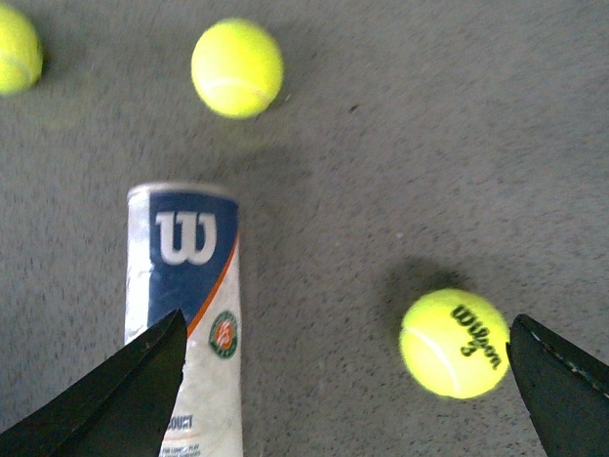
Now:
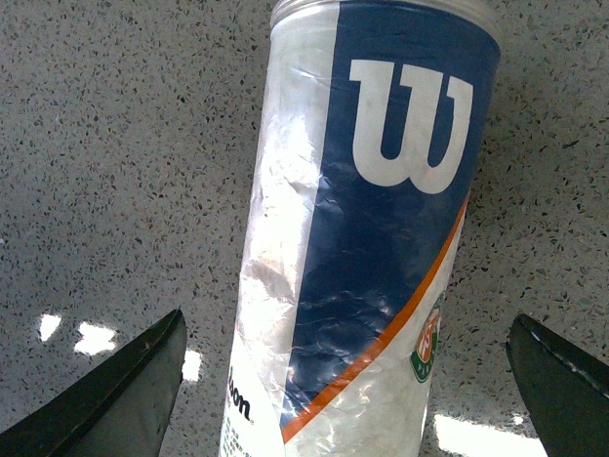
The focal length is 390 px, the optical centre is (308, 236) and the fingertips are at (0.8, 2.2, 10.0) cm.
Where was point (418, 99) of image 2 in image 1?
[186, 224]
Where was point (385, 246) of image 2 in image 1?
[181, 290]
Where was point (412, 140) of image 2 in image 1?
[186, 242]
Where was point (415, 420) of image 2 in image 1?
[223, 378]
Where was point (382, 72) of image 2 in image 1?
[168, 217]
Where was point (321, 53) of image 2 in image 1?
[144, 213]
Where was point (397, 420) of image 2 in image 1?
[206, 376]
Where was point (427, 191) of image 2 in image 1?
[198, 263]
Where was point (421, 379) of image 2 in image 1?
[222, 356]
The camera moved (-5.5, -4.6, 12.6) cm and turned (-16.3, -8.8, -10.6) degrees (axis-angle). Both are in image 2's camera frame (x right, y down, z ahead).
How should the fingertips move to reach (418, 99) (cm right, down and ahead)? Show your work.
Match in image 1: (186, 224)
Lens distortion: small
Corrected for the turn = (186, 224) rotated by (16.3, 8.8, 10.6) degrees = (259, 94)
Parallax in x = 259 - 418 = -159 px
Pixels from centre = 259 - 308 = -49 px
Depth = (focal length × move right - pixels from centre × move ahead) / parallax = (390 × (-5.5) - (-49) × 12.6) / (-159) = (-2145 - (-617.4)) / (-159) = -1527.6 / (-159) = 9.6 cm
Right of the camera = (x - centre x) × depth / focal length = (418 - 308) × 9.6 / 390 = 2.7 cm
Down from the camera = (y - centre y) × depth / focal length = (99 - 236) × 9.6 / 390 = -3.4 cm
From the fingertips = (right, down, depth) - fingertips = (2.7, -3.4, 9.6) - (0.8, 2.2, 10.0) = (1.9, -5.6, -0.4) cm
Is that point where the fingertips would close? no
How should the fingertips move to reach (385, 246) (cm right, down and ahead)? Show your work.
Match in image 1: (181, 290)
Lens distortion: small
Corrected for the turn = (181, 290) rotated by (16.3, 8.8, 10.6) degrees = (246, 161)
Parallax in x = 246 - 385 = -139 px
Pixels from centre = 246 - 308 = -62 px
Depth = (focal length × move right - pixels from centre × move ahead) / parallax = (390 × (-5.5) - (-62) × 12.6) / (-139) = (-2145 - (-781.2)) / (-139) = -1363.8 / (-139) = 9.8 cm
Right of the camera = (x - centre x) × depth / focal length = (385 - 308) × 9.8 / 390 = 1.9 cm
Down from the camera = (y - centre y) × depth / focal length = (246 - 236) × 9.8 / 390 = 0.3 cm
From the fingertips = (right, down, depth) - fingertips = (1.9, 0.3, 9.8) - (0.8, 2.2, 10.0) = (1.1, -1.9, -0.2) cm
Is that point where the fingertips would close? no
